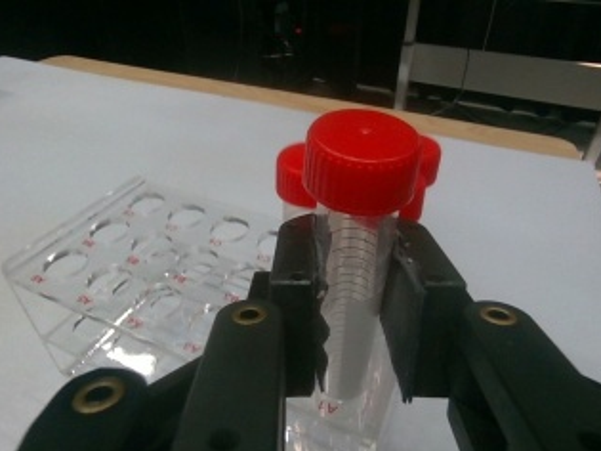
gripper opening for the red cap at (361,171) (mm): 19
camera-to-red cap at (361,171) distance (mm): 67
